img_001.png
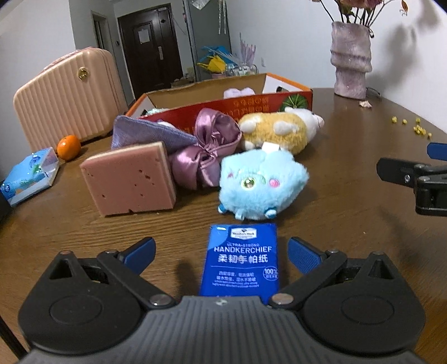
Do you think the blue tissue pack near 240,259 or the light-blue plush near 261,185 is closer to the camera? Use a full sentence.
Comparing how far the blue tissue pack near 240,259 and the light-blue plush near 261,185 are from the camera, the nearer is the blue tissue pack.
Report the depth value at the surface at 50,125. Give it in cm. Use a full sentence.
The surface at 50,125 lies at roughly 39.1 cm from the camera.
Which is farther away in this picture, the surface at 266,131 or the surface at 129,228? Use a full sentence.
Comparing how far the surface at 266,131 and the surface at 129,228 are from the camera, the farther is the surface at 266,131.
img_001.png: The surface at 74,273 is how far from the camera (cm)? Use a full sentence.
The distance between the lens and the surface at 74,273 is 6.5 cm.
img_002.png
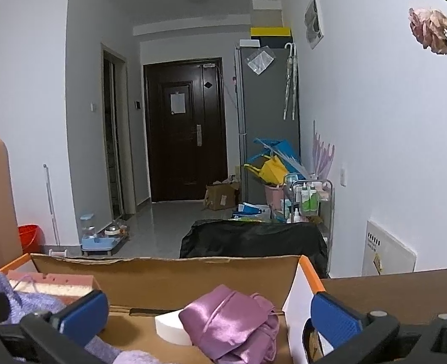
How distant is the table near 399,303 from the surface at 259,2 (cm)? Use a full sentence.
As the crow flies, the surface at 259,2 to the table near 399,303 is 371.9 cm.
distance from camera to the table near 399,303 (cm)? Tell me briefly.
The table near 399,303 is at a depth of 31.2 cm.
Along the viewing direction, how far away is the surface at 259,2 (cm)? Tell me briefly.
The depth of the surface at 259,2 is 325.1 cm.
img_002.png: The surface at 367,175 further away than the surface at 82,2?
no
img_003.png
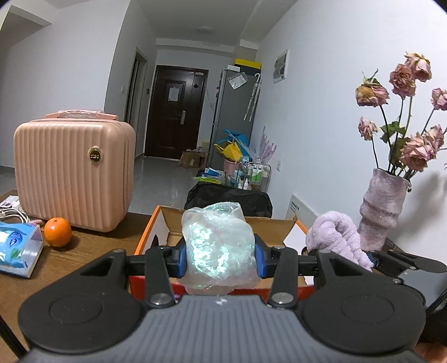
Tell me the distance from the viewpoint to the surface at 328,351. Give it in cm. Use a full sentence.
Looking through the camera, the surface at 328,351 is about 3.4 cm away.
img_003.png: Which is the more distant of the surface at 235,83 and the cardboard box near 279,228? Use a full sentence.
Between the surface at 235,83 and the cardboard box near 279,228, the one lying at greater depth is the surface at 235,83.
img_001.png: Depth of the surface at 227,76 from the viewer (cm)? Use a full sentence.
The camera sees the surface at 227,76 at a depth of 202.0 cm.
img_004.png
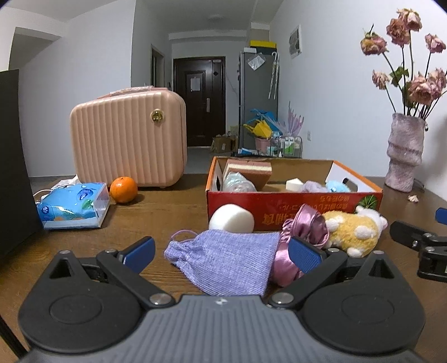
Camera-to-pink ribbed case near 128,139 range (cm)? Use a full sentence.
The estimated depth of the pink ribbed case near 128,139 from the camera is 44.6 cm.
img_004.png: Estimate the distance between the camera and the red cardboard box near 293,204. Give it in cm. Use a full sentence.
The camera sees the red cardboard box near 293,204 at a depth of 31.5 cm.
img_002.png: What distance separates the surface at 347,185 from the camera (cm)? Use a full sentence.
The distance from the camera to the surface at 347,185 is 154.9 cm.
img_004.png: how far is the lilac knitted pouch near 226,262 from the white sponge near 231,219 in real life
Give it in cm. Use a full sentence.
The estimated distance from the lilac knitted pouch near 226,262 to the white sponge near 231,219 is 8.3 cm.
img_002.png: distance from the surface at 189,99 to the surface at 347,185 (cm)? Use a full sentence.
distance from the surface at 189,99 to the surface at 347,185 is roughly 343.3 cm
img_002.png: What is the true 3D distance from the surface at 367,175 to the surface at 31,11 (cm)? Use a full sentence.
Between the surface at 367,175 and the surface at 31,11, the distance is 309.0 cm.
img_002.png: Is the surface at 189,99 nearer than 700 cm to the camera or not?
yes
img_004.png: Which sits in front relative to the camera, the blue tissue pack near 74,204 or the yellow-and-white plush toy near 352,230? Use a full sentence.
Comparing the blue tissue pack near 74,204 with the yellow-and-white plush toy near 352,230, the nearer to the camera is the yellow-and-white plush toy.
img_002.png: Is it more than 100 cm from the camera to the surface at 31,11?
yes
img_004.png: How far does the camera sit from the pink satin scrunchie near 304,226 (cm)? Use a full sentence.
Relative to the camera, the pink satin scrunchie near 304,226 sits at a depth of 24.2 cm.
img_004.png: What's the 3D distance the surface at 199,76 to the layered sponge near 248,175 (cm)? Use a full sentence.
The vector from the surface at 199,76 to the layered sponge near 248,175 has a length of 455.2 cm.
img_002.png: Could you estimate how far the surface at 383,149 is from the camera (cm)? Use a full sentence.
The range from the camera to the surface at 383,149 is 110.7 cm.
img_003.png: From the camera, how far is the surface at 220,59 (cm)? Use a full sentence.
The camera sees the surface at 220,59 at a depth of 400.8 cm.
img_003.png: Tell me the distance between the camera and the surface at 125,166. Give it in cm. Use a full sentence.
From the lens, the surface at 125,166 is about 40.9 cm away.
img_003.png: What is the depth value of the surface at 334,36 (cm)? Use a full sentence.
From where the picture was taken, the surface at 334,36 is about 98.3 cm away.
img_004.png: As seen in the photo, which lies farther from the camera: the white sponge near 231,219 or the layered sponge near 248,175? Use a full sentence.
When the white sponge near 231,219 and the layered sponge near 248,175 are compared by camera distance, the farther is the layered sponge.
